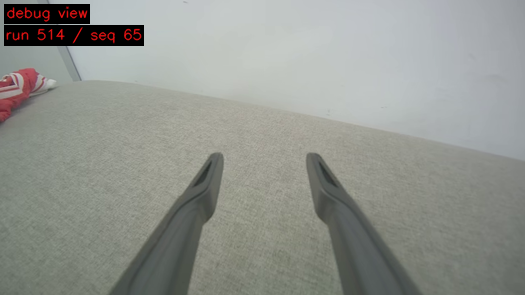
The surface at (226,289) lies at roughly 12.2 centimetres from the camera.
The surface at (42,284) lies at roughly 12.1 centimetres from the camera.
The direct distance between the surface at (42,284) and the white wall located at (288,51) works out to 48.9 centimetres.
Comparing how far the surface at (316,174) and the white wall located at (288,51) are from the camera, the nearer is the surface at (316,174).
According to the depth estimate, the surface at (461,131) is 39.9 centimetres from the camera.
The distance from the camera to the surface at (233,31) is 47.8 centimetres.
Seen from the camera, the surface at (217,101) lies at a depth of 38.3 centimetres.
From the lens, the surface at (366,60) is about 40.4 centimetres away.
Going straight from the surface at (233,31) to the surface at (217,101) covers 20.9 centimetres.
